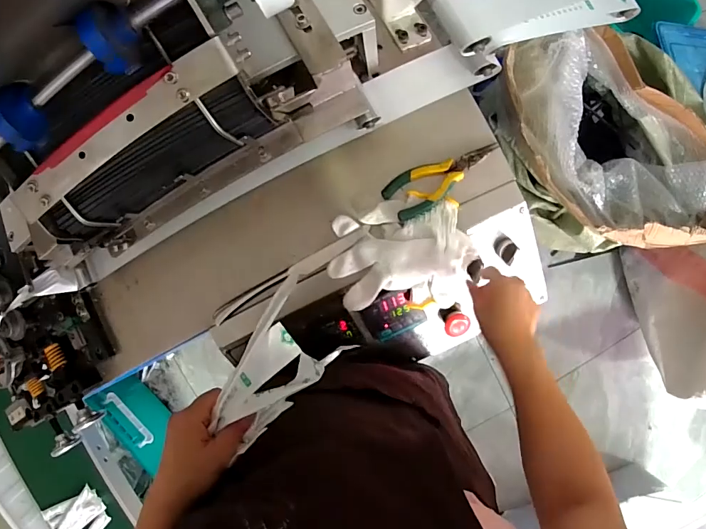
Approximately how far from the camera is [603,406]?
1009 mm

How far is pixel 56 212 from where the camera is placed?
0.38 metres

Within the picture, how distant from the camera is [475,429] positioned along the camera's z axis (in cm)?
109.7

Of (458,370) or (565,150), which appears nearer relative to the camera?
(565,150)

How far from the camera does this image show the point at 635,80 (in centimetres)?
56.2

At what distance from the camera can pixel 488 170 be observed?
52.1cm

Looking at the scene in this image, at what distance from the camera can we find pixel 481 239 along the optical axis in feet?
1.83

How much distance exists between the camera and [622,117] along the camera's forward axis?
2.324 ft

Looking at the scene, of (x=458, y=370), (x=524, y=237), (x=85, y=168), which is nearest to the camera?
(x=85, y=168)

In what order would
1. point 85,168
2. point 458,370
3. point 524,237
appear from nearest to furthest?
point 85,168
point 524,237
point 458,370

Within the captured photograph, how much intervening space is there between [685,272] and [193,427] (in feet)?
3.44

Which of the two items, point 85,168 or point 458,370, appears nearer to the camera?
point 85,168

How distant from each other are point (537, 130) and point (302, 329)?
46.8cm

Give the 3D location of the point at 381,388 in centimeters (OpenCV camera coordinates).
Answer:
(2.8, 12.2, 42.2)

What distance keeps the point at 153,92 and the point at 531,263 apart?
0.49m

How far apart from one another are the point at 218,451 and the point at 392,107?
0.41 meters

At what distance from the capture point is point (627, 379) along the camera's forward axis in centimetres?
104.9

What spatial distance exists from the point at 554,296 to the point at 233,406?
3.211 feet

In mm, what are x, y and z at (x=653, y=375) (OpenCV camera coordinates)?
(896, 303, 1045)

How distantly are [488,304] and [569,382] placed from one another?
767 mm

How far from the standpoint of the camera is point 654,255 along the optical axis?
92.0 centimetres

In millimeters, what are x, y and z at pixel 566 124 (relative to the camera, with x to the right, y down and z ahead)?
(311, -213, 566)
